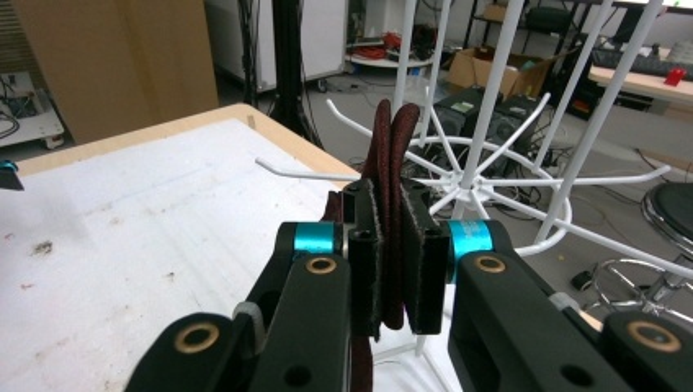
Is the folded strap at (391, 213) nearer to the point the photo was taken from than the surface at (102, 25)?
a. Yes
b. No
a
